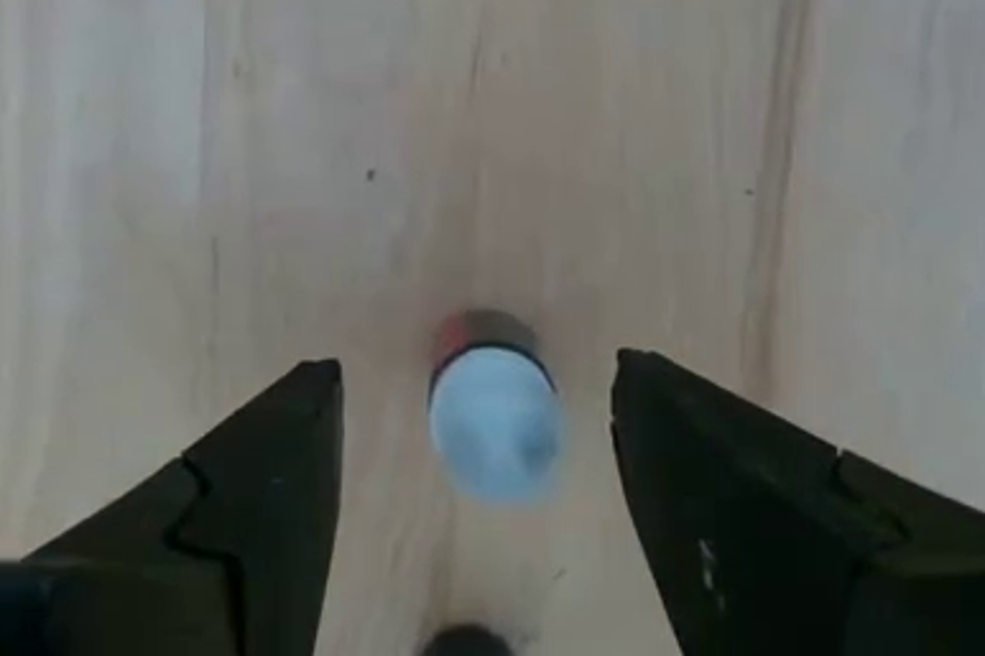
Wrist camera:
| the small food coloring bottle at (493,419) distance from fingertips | 7 mm |
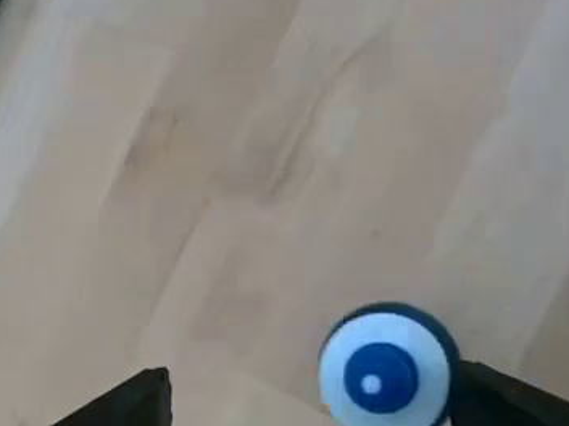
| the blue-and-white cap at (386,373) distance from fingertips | 17 mm |
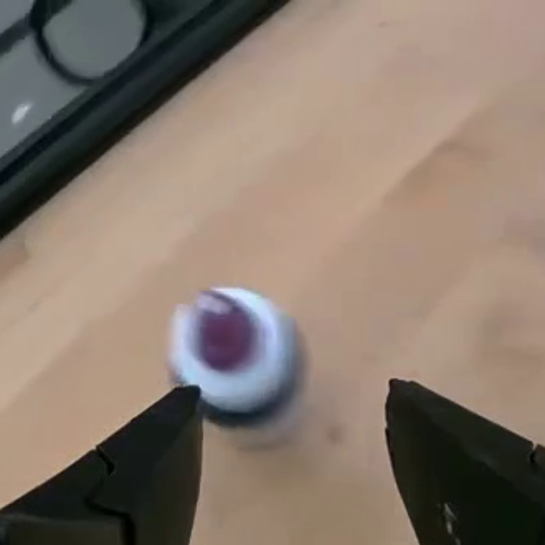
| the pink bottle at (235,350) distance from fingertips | 31 mm |
